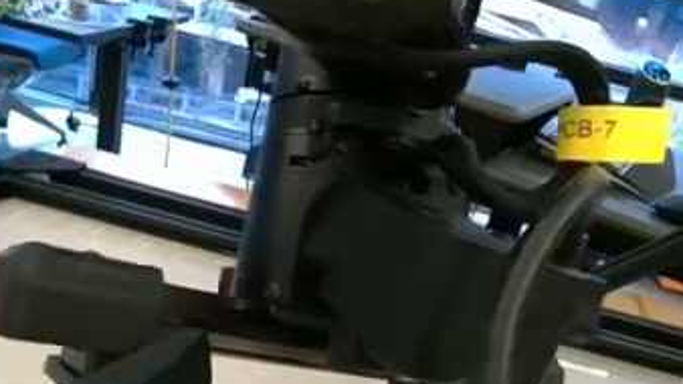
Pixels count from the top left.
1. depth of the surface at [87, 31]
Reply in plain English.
The surface at [87, 31] has a depth from the camera of 1827 millimetres.
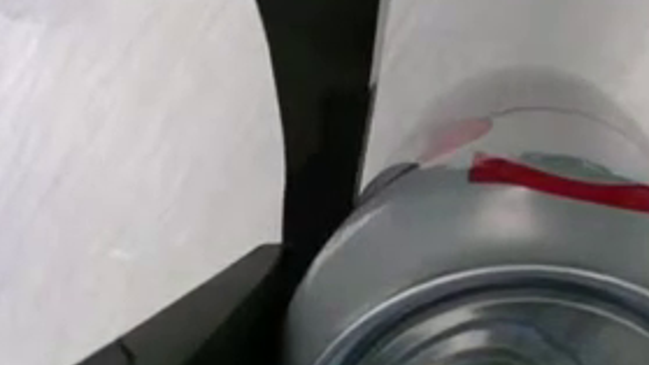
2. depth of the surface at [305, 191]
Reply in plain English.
The surface at [305, 191] has a depth from the camera of 110 millimetres.
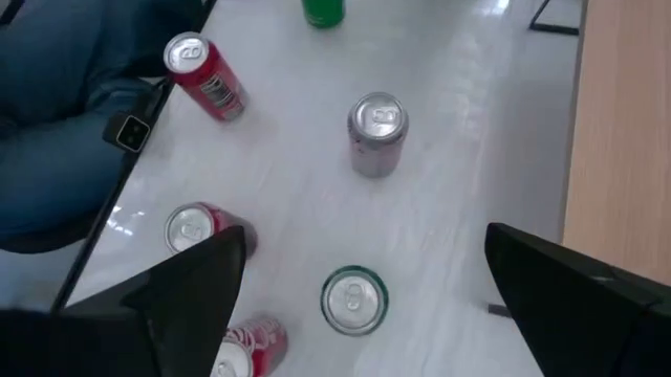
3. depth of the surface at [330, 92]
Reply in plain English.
The surface at [330, 92] has a depth from the camera of 505 millimetres.
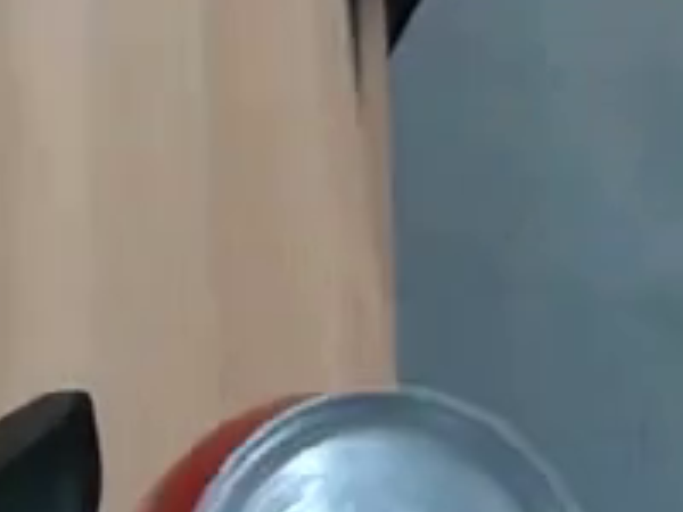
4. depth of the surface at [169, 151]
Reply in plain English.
The surface at [169, 151] has a depth from the camera of 304 millimetres.
